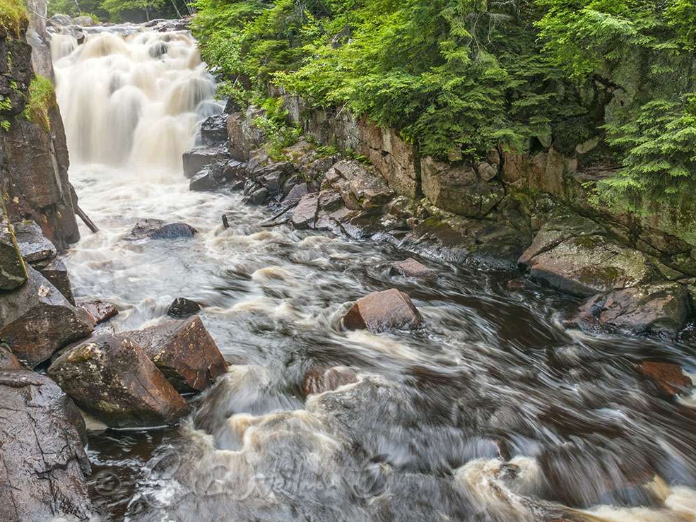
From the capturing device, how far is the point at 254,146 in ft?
53.2

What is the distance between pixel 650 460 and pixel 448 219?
6.54 metres

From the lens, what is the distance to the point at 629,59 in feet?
25.4

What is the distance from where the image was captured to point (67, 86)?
19.0 m

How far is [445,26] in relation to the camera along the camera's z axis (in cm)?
928

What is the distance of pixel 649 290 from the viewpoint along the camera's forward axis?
7640mm

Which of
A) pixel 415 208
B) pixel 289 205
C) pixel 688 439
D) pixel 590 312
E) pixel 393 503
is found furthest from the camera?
pixel 289 205

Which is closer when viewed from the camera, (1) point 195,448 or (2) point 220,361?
(1) point 195,448

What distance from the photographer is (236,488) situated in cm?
455

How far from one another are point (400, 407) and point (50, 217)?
8.03 metres

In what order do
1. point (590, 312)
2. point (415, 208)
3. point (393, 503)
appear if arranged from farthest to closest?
point (415, 208)
point (590, 312)
point (393, 503)

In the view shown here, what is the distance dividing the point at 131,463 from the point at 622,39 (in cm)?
839

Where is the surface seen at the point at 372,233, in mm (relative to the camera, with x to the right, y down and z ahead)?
(599, -682, 11833)

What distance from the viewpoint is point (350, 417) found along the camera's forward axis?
18.3 ft

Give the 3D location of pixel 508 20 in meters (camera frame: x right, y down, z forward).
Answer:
(3.14, -4.69, 9.30)

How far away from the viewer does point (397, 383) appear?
6269 mm

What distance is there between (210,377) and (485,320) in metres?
4.63

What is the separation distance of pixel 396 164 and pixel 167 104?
1197 cm

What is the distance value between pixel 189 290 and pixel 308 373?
12.3ft

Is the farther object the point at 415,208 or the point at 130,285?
the point at 415,208

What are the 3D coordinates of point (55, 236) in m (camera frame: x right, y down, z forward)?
(-5.95, -0.49, 9.79)

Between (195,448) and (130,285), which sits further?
(130,285)

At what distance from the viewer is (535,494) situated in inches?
178
